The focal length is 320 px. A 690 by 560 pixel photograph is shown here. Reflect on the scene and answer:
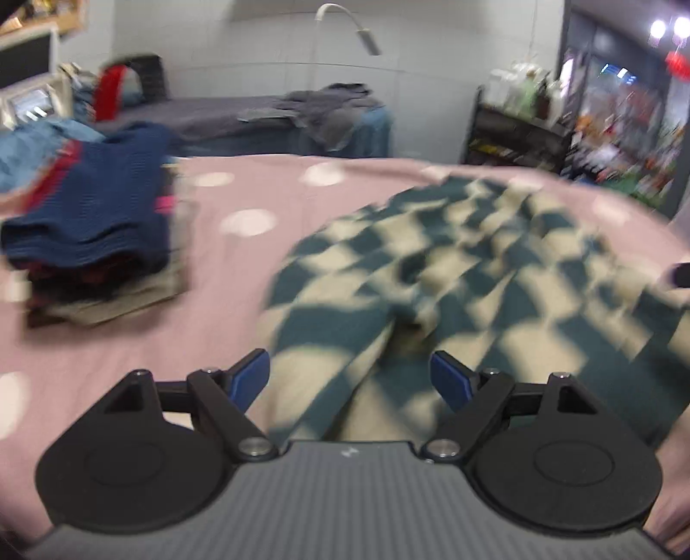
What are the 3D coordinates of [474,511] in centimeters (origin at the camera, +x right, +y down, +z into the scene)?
(2.2, 4.1, 4.1)

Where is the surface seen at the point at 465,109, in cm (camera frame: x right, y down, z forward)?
(55.0, -77.1, 124.0)

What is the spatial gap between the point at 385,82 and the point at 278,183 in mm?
1192

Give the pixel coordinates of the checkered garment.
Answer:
(453, 276)

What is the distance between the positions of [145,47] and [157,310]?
95.07 inches

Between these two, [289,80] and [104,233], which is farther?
[289,80]

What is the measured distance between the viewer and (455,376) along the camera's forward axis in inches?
4.16

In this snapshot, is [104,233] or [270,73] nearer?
[104,233]

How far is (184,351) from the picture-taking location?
0.190m

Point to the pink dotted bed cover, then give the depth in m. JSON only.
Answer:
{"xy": [130, 345], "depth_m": 0.186}

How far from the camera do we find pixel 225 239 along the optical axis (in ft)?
1.035

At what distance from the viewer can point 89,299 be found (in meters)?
0.207

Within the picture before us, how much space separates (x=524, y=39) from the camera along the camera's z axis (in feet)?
3.071

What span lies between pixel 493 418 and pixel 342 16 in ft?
5.510

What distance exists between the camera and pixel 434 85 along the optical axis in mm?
1228

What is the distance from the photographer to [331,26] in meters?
1.190

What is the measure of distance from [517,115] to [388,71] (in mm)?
718

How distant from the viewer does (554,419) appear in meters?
0.059

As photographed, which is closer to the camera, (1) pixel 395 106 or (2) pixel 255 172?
(2) pixel 255 172
